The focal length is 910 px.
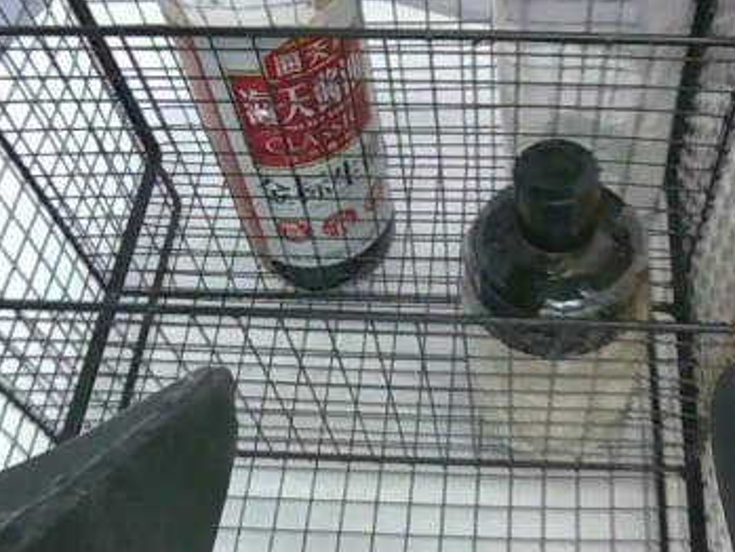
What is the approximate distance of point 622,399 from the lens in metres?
0.32

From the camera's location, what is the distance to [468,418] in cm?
40.0

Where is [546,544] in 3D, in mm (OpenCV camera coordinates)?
(74, 110, 366)

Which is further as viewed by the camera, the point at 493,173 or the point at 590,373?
the point at 493,173

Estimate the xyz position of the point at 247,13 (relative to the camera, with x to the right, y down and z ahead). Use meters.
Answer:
(-0.036, -0.081, 0.287)

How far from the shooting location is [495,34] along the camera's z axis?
0.850 ft

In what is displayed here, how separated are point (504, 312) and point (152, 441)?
0.17 metres

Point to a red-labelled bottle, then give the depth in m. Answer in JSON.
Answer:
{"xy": [300, 121], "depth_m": 0.317}

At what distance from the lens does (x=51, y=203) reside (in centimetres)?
36.7

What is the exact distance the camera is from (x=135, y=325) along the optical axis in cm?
45.2

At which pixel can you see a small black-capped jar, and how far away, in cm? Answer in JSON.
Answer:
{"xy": [554, 258], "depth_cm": 26.2}

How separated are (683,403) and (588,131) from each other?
0.14m

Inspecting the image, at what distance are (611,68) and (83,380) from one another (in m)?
0.27

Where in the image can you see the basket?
[327, 310]

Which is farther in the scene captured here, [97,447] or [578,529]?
[578,529]

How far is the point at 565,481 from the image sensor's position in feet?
1.24

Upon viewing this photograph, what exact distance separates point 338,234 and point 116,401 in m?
0.14

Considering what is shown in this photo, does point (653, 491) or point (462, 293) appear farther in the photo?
point (653, 491)

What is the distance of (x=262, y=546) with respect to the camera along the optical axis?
38.6 cm

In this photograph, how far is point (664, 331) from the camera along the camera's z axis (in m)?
0.25
